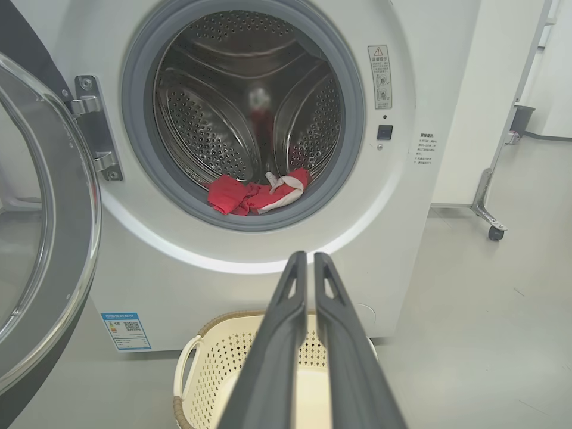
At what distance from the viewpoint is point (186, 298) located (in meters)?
0.52

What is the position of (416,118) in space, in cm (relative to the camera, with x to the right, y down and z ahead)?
(17.9, -13.1, 38.2)

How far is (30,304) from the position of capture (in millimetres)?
276

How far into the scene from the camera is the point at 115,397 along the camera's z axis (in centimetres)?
53.2

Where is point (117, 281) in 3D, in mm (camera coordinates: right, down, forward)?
(-276, 111, 490)

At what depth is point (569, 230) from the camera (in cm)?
109.1

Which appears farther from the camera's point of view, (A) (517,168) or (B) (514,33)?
(A) (517,168)

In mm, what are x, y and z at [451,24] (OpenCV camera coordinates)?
(201, -231, 328)

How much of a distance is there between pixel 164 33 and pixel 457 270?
3.092ft

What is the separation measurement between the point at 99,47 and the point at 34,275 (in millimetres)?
265

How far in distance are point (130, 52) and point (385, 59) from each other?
0.31 meters

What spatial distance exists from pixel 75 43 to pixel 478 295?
0.99m

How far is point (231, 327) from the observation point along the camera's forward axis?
52.5 centimetres

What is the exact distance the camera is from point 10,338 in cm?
23.5

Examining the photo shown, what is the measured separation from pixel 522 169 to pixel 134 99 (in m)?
2.18

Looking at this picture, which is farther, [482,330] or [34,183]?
[482,330]

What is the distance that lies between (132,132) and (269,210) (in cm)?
22.5

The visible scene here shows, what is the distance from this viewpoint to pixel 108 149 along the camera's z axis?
400 mm

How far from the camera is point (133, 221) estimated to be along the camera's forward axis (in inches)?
17.80

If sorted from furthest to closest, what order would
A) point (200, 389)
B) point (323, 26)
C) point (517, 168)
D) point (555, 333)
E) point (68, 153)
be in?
point (517, 168) > point (555, 333) > point (200, 389) > point (323, 26) > point (68, 153)

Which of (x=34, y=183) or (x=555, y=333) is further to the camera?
(x=555, y=333)

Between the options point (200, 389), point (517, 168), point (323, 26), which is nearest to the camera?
point (323, 26)

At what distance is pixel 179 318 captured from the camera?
0.54 m
